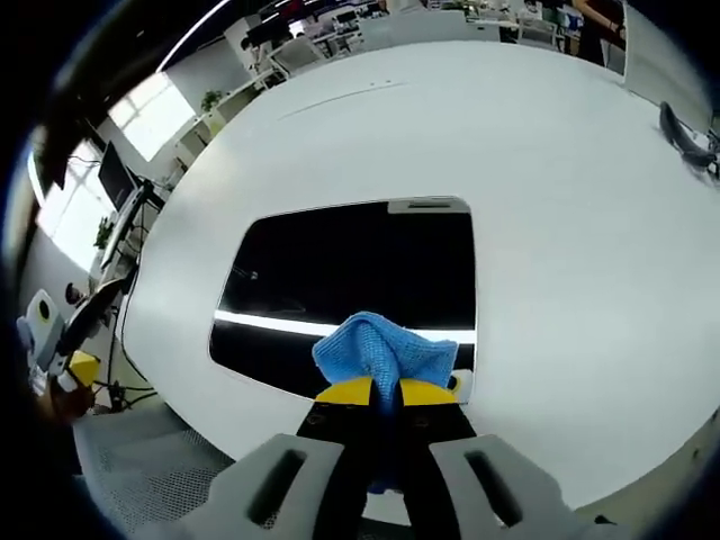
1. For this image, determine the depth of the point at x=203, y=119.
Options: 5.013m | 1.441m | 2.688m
2.688m
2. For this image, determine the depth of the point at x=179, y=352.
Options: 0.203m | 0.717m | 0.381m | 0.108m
0.203m
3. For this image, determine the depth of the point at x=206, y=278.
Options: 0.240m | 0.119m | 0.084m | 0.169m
0.240m
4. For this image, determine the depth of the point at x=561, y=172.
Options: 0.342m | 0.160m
0.160m
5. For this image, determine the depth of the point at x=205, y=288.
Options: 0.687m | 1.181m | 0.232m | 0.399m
0.232m
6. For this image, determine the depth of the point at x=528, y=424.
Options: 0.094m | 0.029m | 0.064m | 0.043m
0.094m
